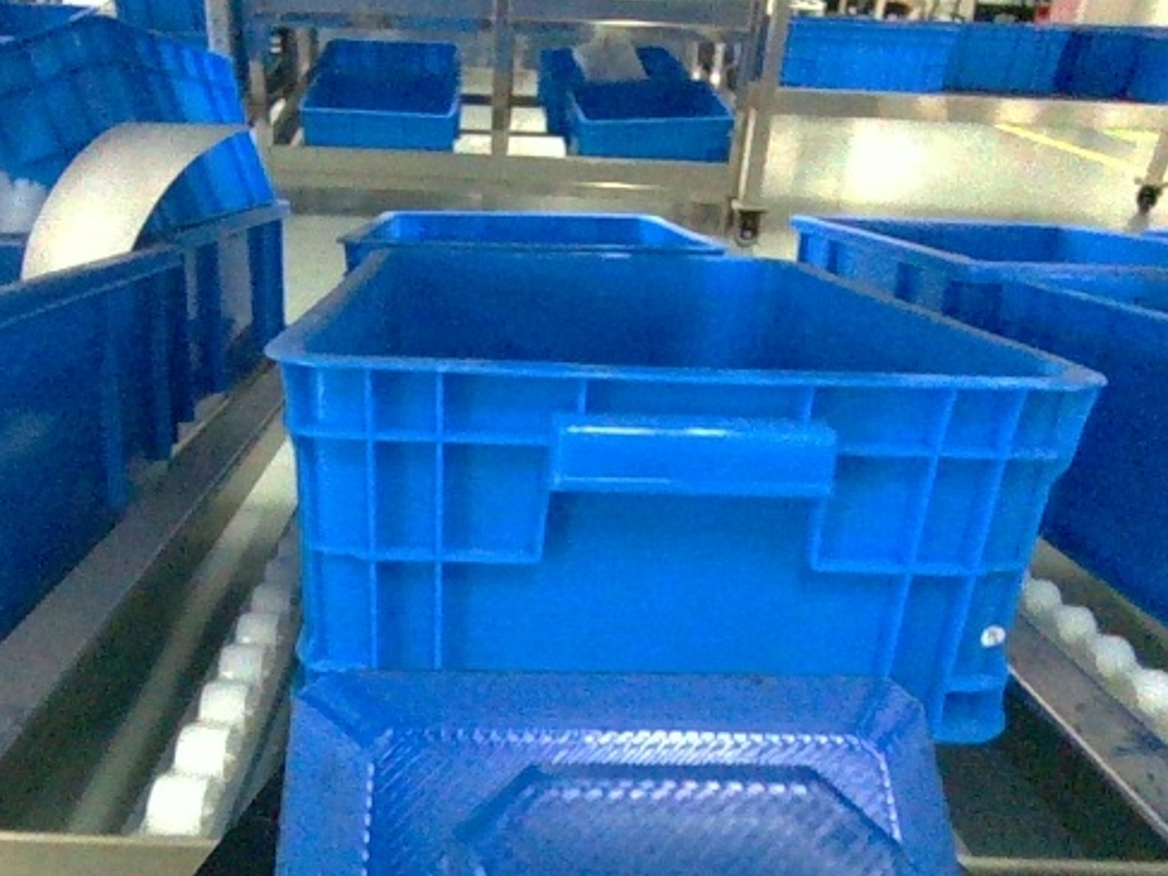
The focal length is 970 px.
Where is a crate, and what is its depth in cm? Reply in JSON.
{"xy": [502, 454], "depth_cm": 36.6}
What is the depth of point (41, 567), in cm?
53.9
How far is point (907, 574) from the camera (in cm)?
38.3
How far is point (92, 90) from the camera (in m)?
0.74
